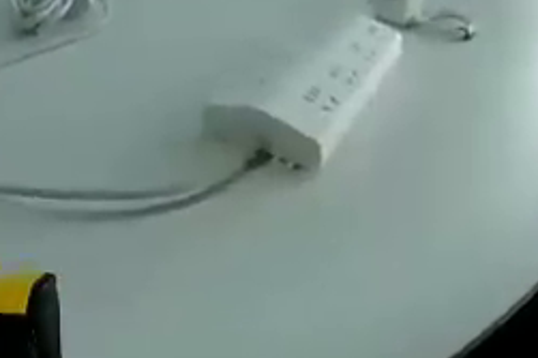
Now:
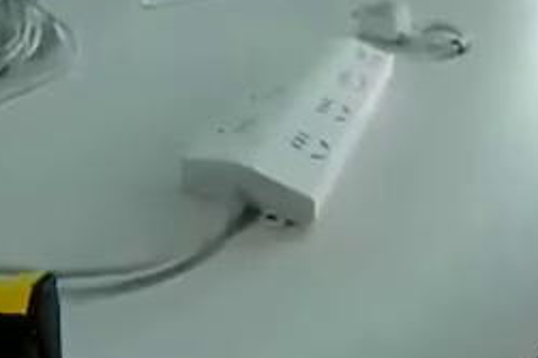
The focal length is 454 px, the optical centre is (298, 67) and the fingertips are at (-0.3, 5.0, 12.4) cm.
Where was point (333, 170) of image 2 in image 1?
[340, 124]
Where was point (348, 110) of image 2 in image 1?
[357, 74]
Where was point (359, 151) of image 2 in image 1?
[366, 111]
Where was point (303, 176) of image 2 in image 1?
[313, 124]
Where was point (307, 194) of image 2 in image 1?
[316, 139]
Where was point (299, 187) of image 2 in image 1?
[309, 133]
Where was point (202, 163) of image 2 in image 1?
[223, 108]
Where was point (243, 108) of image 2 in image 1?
[261, 66]
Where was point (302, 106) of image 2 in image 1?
[315, 67]
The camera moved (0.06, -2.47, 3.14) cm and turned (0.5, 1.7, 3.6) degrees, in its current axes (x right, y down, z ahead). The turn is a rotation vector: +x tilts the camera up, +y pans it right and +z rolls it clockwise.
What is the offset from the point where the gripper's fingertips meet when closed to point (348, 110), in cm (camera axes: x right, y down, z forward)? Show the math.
Same point in image 1: (357, 74)
Lens distortion: small
Corrected for the turn = (357, 74) rotated by (-0.5, -1.7, -3.6) degrees = (344, 75)
Parallax in y = 75 − 110 = -35 px
Pixels from centre = 75 − 67 = 8 px
Depth = (focal length × move down − pixels from centre × move ahead) / parallax = (454 × (-2.47) − 8 × 3.14) / (-35) = (-1121.38 − 25.12) / (-35) = -1146.5 / (-35) = 32.8 cm
Right of the camera = (x − centre x) × depth / focal length = (348 − 298) × 32.8 / 454 = 3.6 cm
Down from the camera = (y − centre y) × depth / focal length = (110 − 67) × 32.8 / 454 = 3.1 cm
From the fingertips = (right, down, depth) − fingertips = (3.6, 3.1, 32.8) − (-0.3, 5.0, 12.4) = (3.9, -1.9, 20.4) cm
Between the fingers? no
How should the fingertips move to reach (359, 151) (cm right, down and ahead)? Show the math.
Same point in image 1: (366, 111)
Lens distortion: small
Corrected for the turn = (366, 111) rotated by (-0.5, -1.7, -3.6) degrees = (355, 111)
Parallax in y = 111 − 151 = -40 px
Pixels from centre = 111 − 67 = 44 px
Depth = (focal length × move down − pixels from centre × move ahead) / parallax = (454 × (-2.47) − 44 × 3.14) / (-40) = (-1121.38 − 138.16) / (-40) = -1259.54 / (-40) = 31.5 cm
Right of the camera = (x − centre x) × depth / focal length = (359 − 298) × 31.5 / 454 = 4.2 cm
Down from the camera = (y − centre y) × depth / focal length = (151 − 67) × 31.5 / 454 = 5.8 cm
From the fingertips = (right, down, depth) − fingertips = (4.2, 5.8, 31.5) − (-0.3, 5.0, 12.4) = (4.5, 0.8, 19.1) cm
Between the fingers? no
